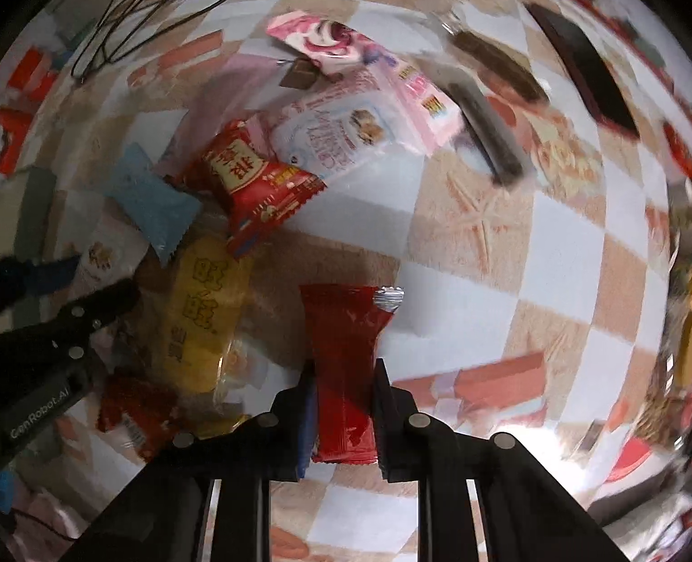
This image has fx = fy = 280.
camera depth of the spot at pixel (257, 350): 4.7 in
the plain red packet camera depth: 4.0 in
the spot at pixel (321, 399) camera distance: 3.9 in
